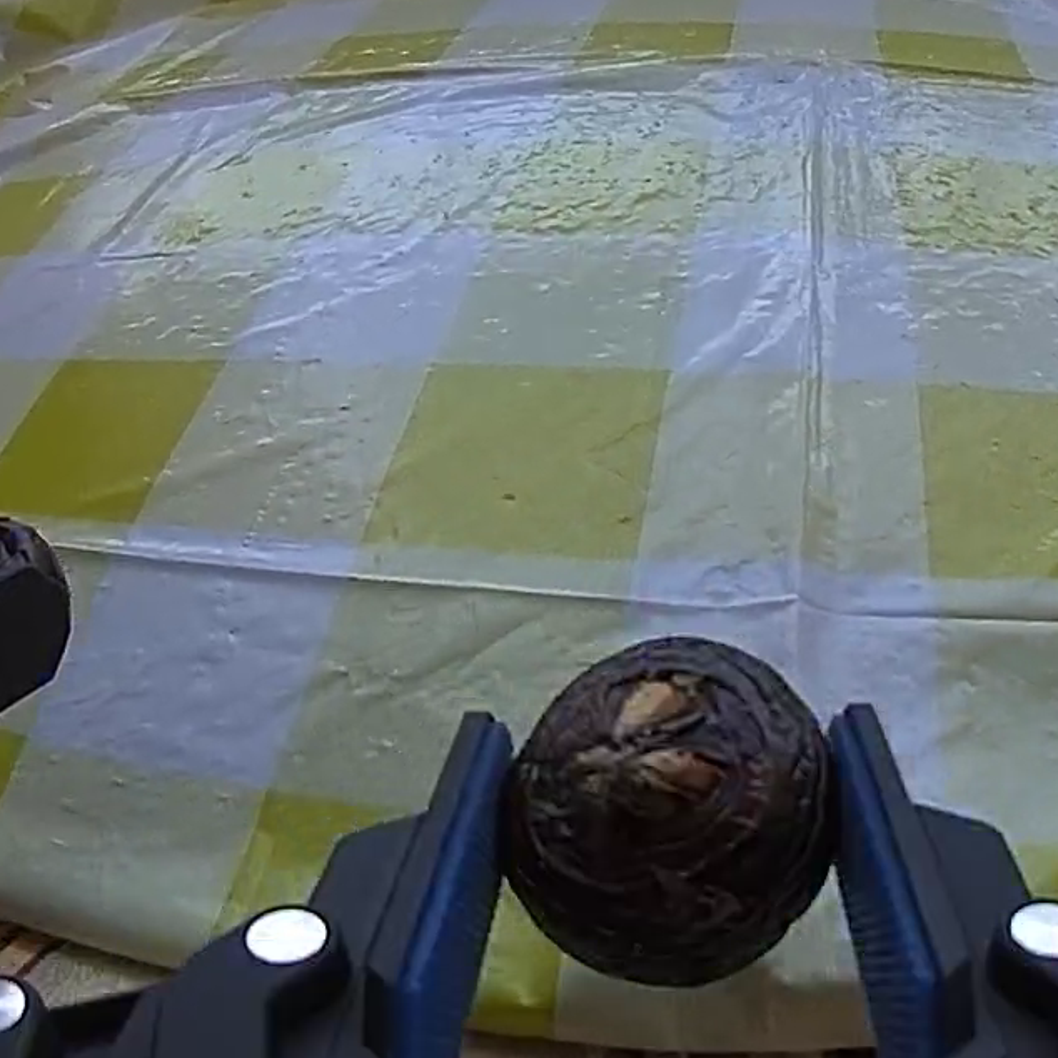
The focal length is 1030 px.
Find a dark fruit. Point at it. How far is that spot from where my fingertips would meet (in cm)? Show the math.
Where the fingertips would meet: pixel (682, 773), depth ≈ 12.9 cm
Dark fruit: pixel (663, 803), depth ≈ 10.3 cm
Ahead = object depth − fingertip depth = 10.3 − 12.9 = -2.6 cm
Right of the fingertips ≈ -0.2 cm
Down from the fingertips ≈ -0.4 cm
Distance = √(ahead² + right² + down²) = √((-2.6)² + (-0.2)² + (-0.4)²) = 2.6 cm
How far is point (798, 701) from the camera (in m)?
0.115
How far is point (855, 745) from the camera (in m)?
0.112
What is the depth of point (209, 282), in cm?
27.0
